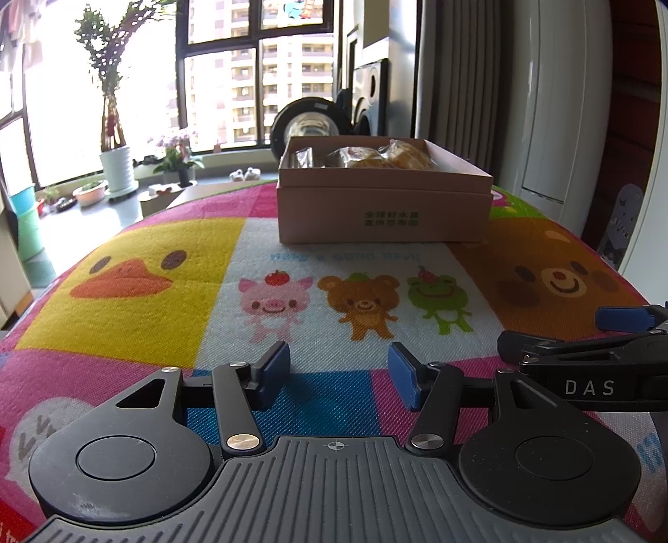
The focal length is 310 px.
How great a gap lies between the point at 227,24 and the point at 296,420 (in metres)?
2.88

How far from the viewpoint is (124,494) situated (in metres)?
0.04

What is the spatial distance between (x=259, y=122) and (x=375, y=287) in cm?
260.4

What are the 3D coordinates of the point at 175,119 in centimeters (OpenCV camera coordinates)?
(-136.2, -134.1, 218.5)

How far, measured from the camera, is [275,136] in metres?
1.68

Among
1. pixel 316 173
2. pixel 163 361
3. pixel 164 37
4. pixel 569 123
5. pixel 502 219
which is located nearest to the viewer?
pixel 163 361

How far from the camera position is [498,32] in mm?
646

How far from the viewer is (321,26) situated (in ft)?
6.13

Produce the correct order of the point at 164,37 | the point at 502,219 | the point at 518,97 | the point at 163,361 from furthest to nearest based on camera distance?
the point at 164,37 > the point at 518,97 > the point at 502,219 > the point at 163,361

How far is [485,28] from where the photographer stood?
2.106 feet

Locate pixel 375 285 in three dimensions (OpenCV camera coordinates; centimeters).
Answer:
(2.9, 0.6, 22.0)

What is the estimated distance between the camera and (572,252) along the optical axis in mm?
268

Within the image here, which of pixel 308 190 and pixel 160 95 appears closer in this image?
pixel 308 190

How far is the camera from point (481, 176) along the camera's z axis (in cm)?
24.7

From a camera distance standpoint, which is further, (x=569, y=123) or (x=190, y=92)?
(x=190, y=92)

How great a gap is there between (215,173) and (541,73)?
2.43 meters

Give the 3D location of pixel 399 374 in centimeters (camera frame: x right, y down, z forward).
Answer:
(2.6, 3.9, 11.9)

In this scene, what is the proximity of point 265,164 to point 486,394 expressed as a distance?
104.65 inches

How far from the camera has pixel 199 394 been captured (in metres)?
0.09

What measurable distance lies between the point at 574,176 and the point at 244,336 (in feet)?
3.01

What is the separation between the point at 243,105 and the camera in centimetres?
227.6

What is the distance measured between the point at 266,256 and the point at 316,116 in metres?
1.67

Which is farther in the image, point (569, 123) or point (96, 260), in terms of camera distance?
point (569, 123)
